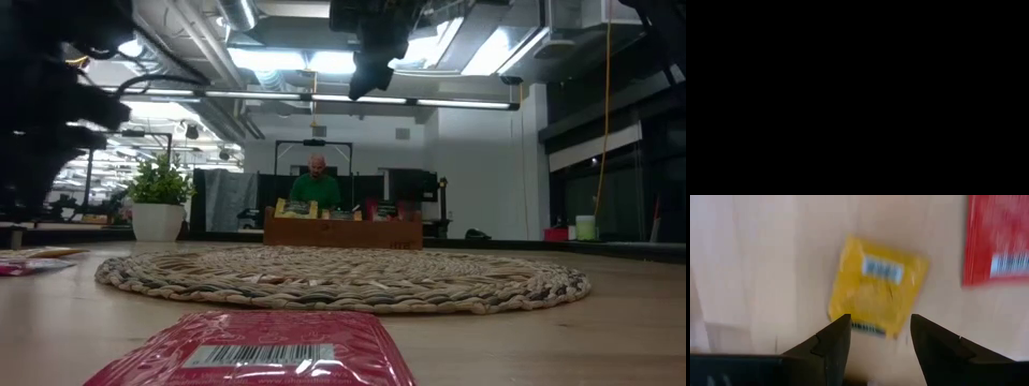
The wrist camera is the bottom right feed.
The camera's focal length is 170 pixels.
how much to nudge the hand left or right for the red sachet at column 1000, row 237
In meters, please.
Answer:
Right by 0.091 meters
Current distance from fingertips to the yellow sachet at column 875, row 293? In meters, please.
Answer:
0.038 meters
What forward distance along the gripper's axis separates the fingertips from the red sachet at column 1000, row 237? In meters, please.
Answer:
0.033 meters
